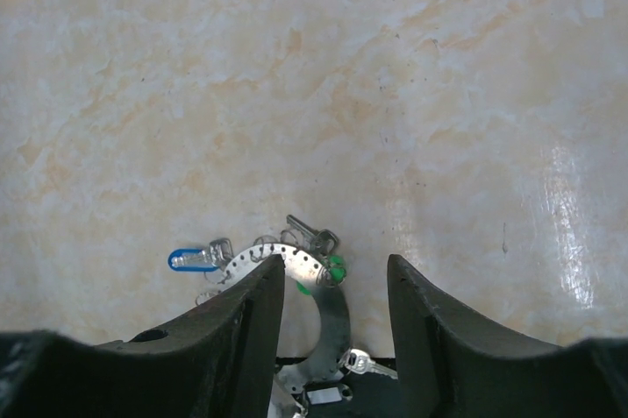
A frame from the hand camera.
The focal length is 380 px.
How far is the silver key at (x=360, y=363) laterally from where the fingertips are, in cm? right 1.6 cm
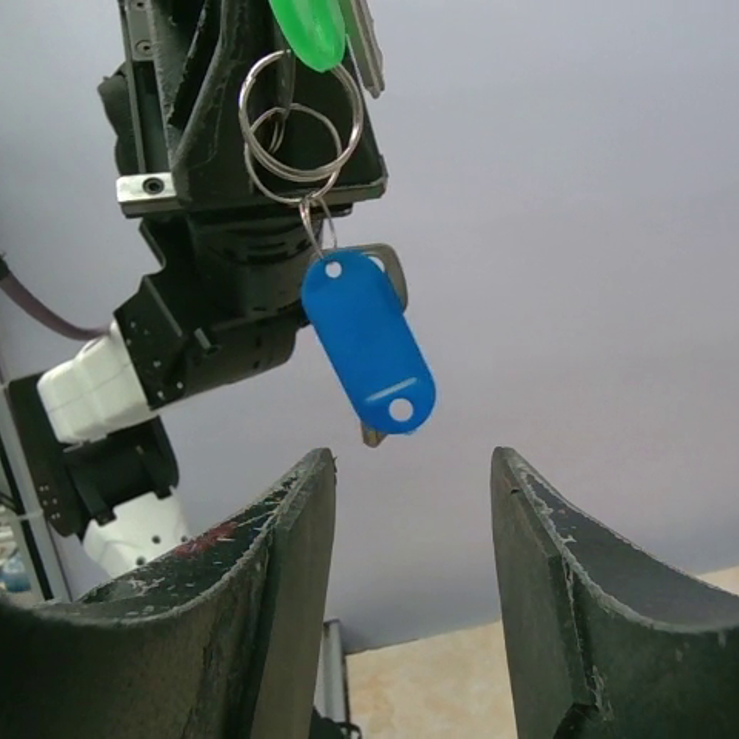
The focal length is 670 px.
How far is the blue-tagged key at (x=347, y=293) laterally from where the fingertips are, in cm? left 1.6 cm
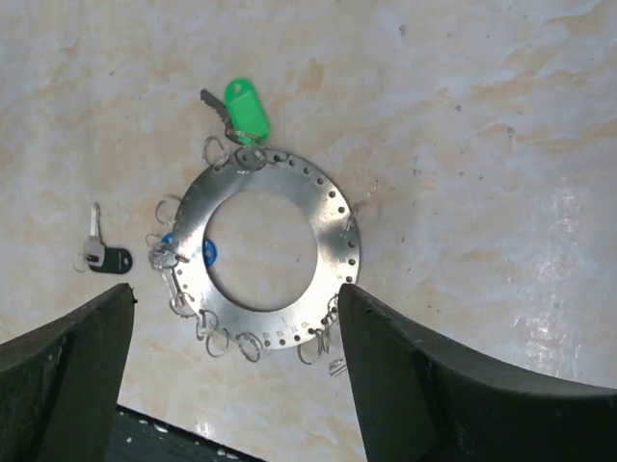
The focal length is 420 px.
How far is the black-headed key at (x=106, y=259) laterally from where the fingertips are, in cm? left 11.5 cm
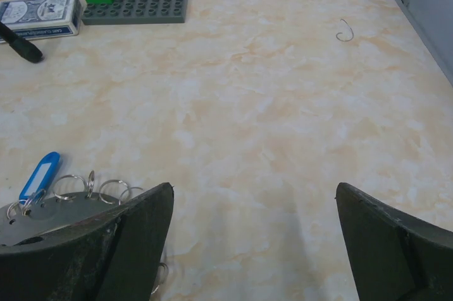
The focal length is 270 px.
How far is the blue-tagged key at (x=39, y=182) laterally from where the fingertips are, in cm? left 17.9 cm
